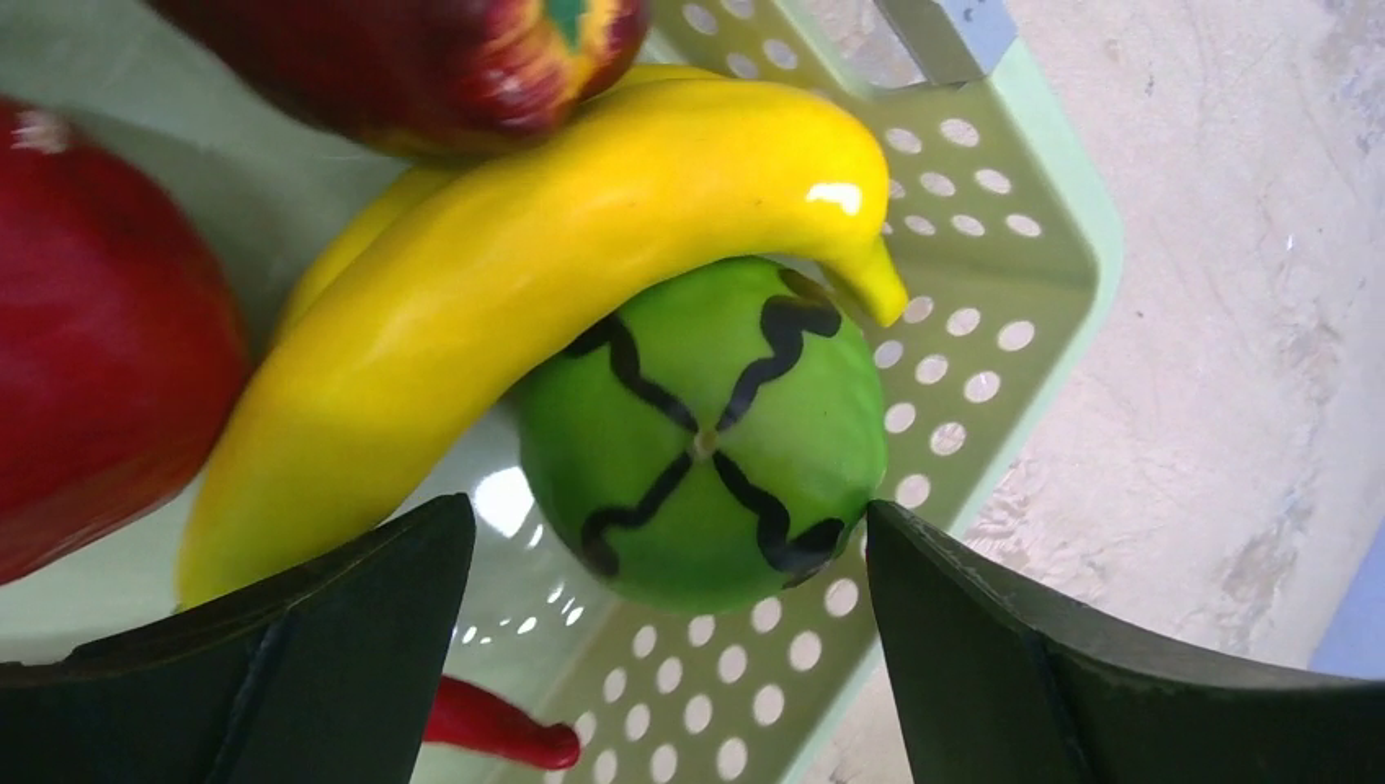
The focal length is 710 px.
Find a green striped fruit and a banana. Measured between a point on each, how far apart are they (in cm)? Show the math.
Green striped fruit: at (704, 409), depth ≈ 11.7 cm
Banana: at (704, 170), depth ≈ 11.5 cm
Difference in the image plane ≈ 3.9 cm
Depth difference = 11.7 - 11.5 = 0.2 cm
Total distance = sqrt(difference in the image plane^2 + depth difference^2) = sqrt(3.9^2 + 0.2^2) = 3.9 cm
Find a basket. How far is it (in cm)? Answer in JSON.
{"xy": [709, 698], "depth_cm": 17.8}
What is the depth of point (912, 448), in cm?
16.5
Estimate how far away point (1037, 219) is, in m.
0.149
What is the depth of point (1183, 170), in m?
0.290
